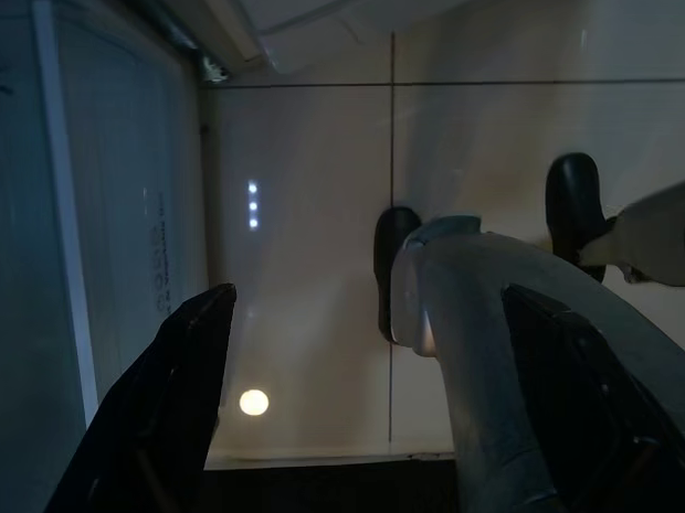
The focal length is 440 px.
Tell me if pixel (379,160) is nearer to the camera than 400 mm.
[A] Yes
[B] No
[B]
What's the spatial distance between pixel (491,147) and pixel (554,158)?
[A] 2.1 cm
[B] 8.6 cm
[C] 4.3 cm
[B]
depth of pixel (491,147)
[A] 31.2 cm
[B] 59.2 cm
[B]
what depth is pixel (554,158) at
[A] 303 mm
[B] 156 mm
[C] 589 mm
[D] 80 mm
[C]
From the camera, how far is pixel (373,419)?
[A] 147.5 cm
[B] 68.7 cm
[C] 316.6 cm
[B]
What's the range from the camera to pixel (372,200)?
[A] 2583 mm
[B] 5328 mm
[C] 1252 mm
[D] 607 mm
[D]
